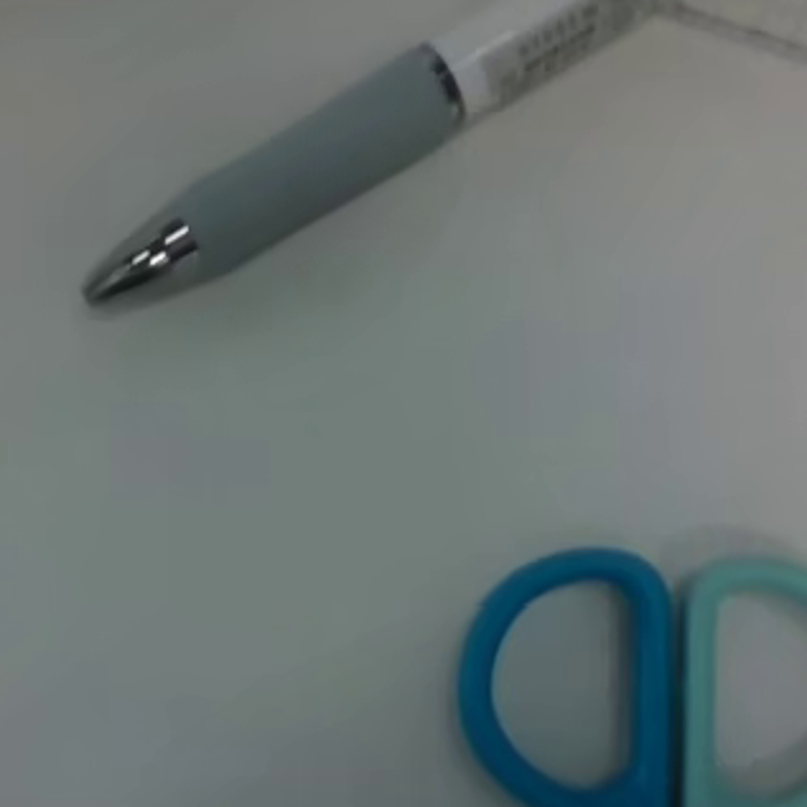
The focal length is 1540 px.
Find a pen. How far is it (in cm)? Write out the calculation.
Location: (456, 80)
Edges: (357, 85), (406, 165)
Apparent size = sqrt((406 - 357)^2 + (165 - 85)^2) = 94 px
Actual size ≈ 1.2 cm
Depth = focal length * actual size / apparent size = 1540 * 1.2 / 94 = 19.7 cm
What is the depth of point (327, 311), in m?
0.206
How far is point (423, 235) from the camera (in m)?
0.207
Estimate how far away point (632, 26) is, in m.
0.207
